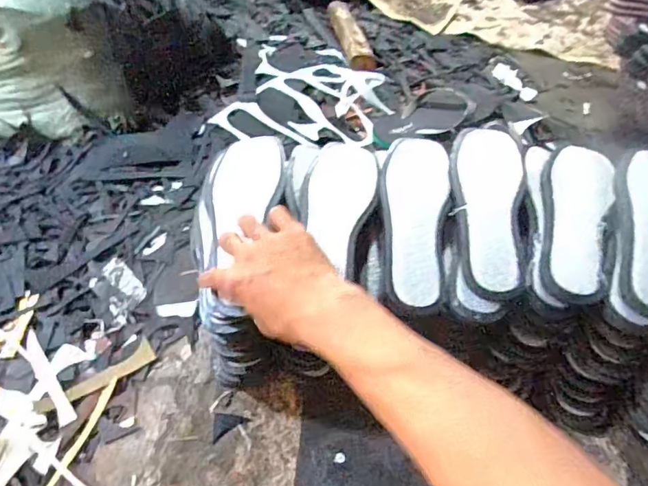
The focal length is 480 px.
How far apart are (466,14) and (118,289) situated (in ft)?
3.707

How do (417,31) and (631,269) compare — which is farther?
(417,31)

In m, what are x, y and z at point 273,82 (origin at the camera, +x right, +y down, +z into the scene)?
(-0.105, -0.335, 0.989)

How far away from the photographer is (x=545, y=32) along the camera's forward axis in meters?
1.247

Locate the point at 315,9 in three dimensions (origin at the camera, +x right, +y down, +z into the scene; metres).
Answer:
(-0.024, -0.603, 1.225)

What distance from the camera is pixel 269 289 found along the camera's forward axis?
0.372 m

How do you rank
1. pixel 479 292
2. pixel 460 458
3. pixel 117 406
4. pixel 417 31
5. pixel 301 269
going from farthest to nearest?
pixel 417 31 > pixel 117 406 > pixel 479 292 > pixel 301 269 > pixel 460 458

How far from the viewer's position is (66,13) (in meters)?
0.880

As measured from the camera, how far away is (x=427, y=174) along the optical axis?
0.568 meters

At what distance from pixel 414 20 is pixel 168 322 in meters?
0.983

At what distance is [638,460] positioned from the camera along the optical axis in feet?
1.949

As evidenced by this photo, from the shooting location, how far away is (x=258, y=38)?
3.636ft

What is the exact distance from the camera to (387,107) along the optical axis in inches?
39.59

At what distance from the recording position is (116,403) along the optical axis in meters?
0.652

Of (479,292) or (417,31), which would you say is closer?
(479,292)

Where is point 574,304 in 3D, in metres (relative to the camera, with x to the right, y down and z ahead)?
(0.253, 0.062, 0.495)

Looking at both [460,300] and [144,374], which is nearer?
[460,300]

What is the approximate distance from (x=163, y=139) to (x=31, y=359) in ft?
1.523

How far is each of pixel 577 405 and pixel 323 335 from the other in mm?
421

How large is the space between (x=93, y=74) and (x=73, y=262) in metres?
0.412

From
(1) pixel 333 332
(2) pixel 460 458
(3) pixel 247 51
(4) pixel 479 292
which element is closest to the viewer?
(2) pixel 460 458

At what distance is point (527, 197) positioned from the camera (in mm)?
562

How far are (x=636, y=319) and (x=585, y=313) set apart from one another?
1.79 inches
